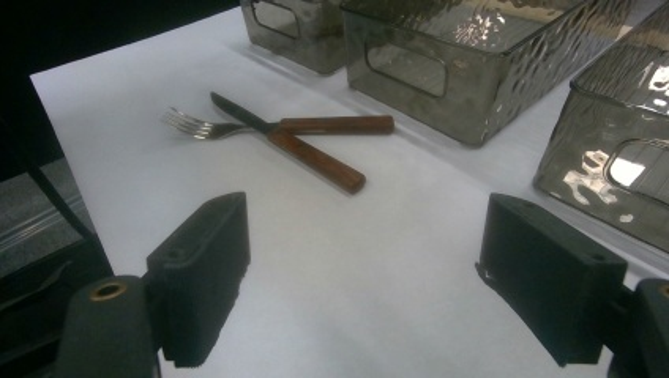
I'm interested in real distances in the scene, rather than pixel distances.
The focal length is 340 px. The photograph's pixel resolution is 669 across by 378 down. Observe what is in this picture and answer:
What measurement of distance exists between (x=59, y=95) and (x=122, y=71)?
73 mm

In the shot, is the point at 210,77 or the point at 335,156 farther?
the point at 210,77

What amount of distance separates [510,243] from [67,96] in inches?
18.87

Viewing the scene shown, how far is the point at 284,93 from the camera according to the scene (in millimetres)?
350

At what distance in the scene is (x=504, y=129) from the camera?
0.277 m

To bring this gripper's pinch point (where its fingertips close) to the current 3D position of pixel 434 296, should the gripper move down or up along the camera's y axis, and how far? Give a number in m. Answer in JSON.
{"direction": "down", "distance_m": 0.052}

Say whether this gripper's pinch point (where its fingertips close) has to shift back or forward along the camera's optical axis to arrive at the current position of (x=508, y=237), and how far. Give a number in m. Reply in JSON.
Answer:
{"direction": "back", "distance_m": 0.025}

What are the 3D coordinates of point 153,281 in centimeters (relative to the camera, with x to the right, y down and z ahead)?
(-3.4, 1.8, 6.5)

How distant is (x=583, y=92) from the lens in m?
0.175

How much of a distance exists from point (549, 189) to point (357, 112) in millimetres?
167

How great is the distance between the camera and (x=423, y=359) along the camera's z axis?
16.5cm

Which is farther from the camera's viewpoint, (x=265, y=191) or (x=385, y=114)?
(x=385, y=114)

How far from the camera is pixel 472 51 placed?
8.51 inches

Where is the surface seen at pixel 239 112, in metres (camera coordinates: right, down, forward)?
(-0.088, -0.071, 0.319)

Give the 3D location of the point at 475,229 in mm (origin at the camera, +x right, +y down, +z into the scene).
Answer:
(89, 25, 214)

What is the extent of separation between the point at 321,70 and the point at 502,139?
0.194 m

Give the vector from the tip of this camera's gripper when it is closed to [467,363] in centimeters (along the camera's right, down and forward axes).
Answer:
(5.5, 7.6, 5.0)

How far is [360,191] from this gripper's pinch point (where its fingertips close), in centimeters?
13.4

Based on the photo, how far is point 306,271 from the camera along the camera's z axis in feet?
0.673

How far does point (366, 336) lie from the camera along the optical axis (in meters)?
0.175

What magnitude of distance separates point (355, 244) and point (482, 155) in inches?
4.90

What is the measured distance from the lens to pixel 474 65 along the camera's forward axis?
0.221 metres

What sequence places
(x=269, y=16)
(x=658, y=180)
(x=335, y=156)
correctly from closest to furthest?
(x=658, y=180)
(x=335, y=156)
(x=269, y=16)

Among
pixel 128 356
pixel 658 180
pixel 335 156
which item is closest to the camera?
pixel 128 356

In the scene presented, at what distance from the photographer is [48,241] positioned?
1091mm

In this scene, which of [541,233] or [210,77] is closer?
[541,233]
